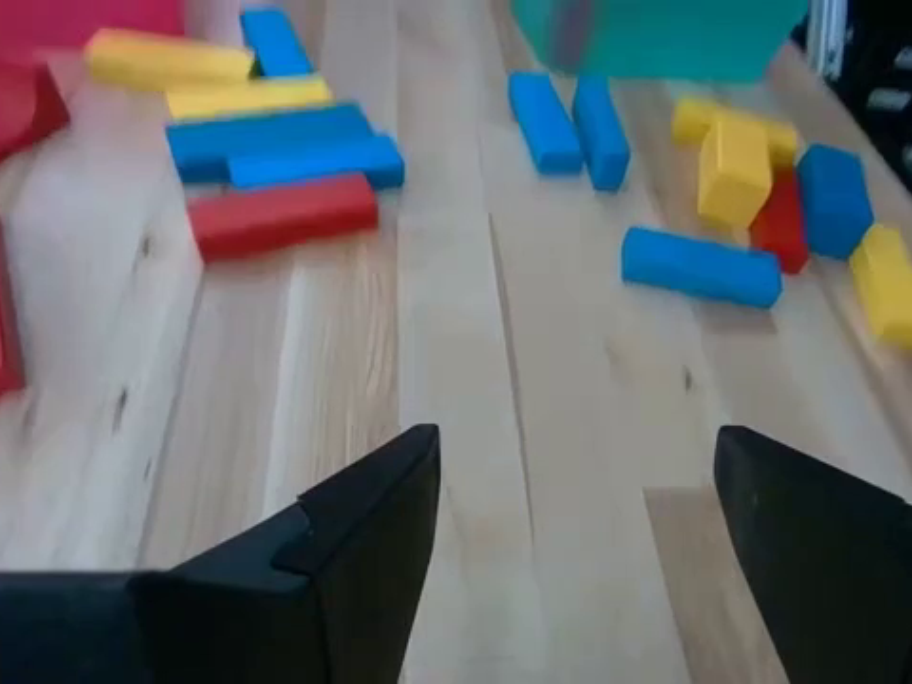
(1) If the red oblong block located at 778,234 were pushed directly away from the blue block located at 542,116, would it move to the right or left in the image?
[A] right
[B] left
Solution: A
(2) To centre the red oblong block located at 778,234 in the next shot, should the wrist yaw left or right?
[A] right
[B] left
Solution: A
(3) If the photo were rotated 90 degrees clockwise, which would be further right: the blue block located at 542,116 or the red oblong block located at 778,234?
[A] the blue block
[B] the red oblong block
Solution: A
